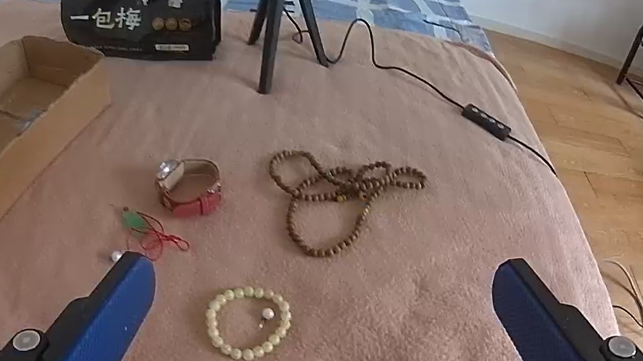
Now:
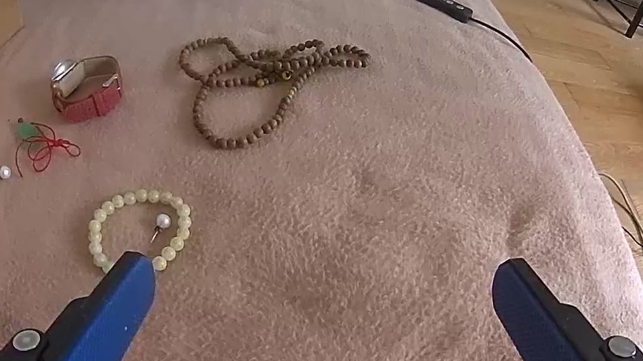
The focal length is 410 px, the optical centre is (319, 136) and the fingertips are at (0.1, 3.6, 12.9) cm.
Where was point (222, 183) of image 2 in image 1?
[314, 285]
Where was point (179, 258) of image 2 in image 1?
[283, 343]
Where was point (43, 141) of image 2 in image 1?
[153, 233]
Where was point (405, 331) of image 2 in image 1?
out of view
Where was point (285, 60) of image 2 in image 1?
[359, 180]
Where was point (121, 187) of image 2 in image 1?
[229, 282]
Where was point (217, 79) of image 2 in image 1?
[305, 193]
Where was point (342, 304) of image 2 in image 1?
out of view
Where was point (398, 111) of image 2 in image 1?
[448, 228]
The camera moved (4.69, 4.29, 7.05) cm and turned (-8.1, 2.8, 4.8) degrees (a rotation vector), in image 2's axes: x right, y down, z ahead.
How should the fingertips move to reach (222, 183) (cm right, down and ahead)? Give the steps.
Same point in image 1: (314, 285)
Lens distortion: small
Corrected for the turn = (314, 285) rotated by (8.1, -2.8, -4.8) degrees = (304, 223)
Disparity in x = 304 - 222 = 82 px
Pixels from centre = 304 - 319 = -15 px
Depth = (focal length * move right - pixels from centre * move ahead) / disparity = (410 * 4.69 - (-15) * 7.05) / 82 = (1922.9 - (-105.75)) / 82 = 2028.65 / 82 = 24.7 cm
Right of the camera: about -6.1 cm
Down from the camera: about 2.9 cm
From the fingertips = (right, down, depth) - fingertips = (-6.1, 2.9, 24.7) - (0.1, 3.6, 12.9) = (-6.2, -0.7, 11.8) cm
Between the fingers? no
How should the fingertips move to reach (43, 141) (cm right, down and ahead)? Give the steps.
Same point in image 1: (153, 233)
Lens distortion: too large to triangulate
Estimated depth: about 24.1 cm
Right of the camera: about -19.5 cm
Down from the camera: about 0.3 cm
From the fingertips = (right, down, depth) - fingertips = (-19.5, 0.3, 24.1) - (0.1, 3.6, 12.9) = (-19.6, -3.3, 11.2) cm
Between the fingers? no
